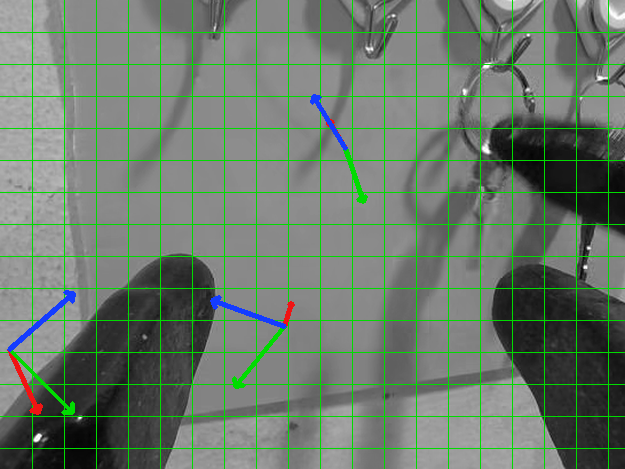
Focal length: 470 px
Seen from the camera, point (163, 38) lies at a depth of 18 centimeters.
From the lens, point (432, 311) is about 25 centimeters away.
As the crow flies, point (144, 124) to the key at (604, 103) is 23 centimeters.
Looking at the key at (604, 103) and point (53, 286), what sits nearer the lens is point (53, 286).
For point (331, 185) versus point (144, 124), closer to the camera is point (144, 124).
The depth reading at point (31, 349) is 20 centimeters.
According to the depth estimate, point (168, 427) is 8 centimeters from the camera.
